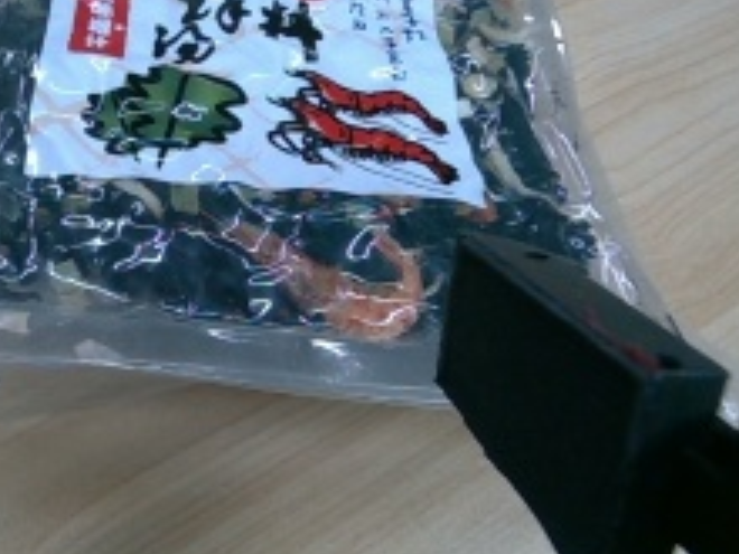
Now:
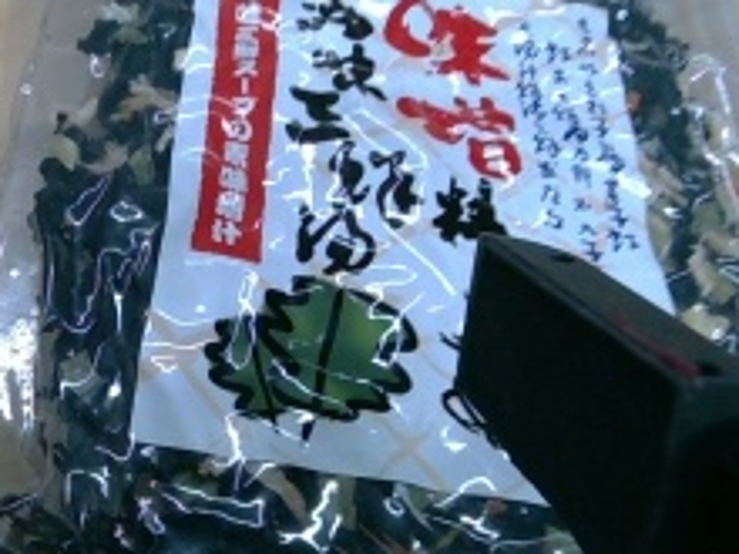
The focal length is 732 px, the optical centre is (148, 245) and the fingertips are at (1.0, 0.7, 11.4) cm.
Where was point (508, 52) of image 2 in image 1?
out of view
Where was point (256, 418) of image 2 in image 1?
[122, 153]
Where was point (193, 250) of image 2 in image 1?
[69, 51]
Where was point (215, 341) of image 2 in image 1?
[88, 107]
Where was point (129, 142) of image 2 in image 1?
out of view
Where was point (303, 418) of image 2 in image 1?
[158, 151]
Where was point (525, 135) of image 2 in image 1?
out of view
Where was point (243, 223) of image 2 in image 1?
[110, 35]
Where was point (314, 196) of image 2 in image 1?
[167, 18]
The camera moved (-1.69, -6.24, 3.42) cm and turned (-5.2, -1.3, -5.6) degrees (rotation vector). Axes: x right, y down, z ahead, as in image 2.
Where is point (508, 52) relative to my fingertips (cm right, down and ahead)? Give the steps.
In image 1: out of view, so can't triangulate
Depth by eye ≈ 16.5 cm
Right of the camera = (x - centre x) * depth / focal length = (508 - 148) * 16.5 / 732 = 8.1 cm
Down from the camera = (y - centre y) * depth / focal length = (52 - 245) * 16.5 / 732 = -4.4 cm
Offset = (right, down, depth) - fingertips = (8.1, -4.4, 16.5) - (1.0, 0.7, 11.4) = (7.1, -5.1, 5.1) cm
Would closing now pinch that exact spot? no
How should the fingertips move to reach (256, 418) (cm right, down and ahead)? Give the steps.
In image 1: (122, 153)
Lens distortion: small
Corrected for the turn = (122, 153) rotated by (5.2, 1.3, 5.6) degrees = (151, 83)
Shift in y = 83 - 418 = -335 px
Pixels from centre = 83 - 245 = -162 px
Depth = (focal length * move down - pixels from centre * move ahead) / shift = (732 * (-6.24) - (-162) * 3.42) / (-335) = (-4567.68 - (-554.04)) / (-335) = -4013.64 / (-335) = 12.0 cm
Right of the camera = (x - centre x) * depth / focal length = (256 - 148) * 12.0 / 732 = 1.8 cm
Down from the camera = (y - centre y) * depth / focal length = (418 - 245) * 12.0 / 732 = 2.8 cm
Offset = (right, down, depth) - fingertips = (1.8, 2.8, 12.0) - (1.0, 0.7, 11.4) = (0.8, 2.1, 0.6) cm
Would closing now pinch that exact spot? no
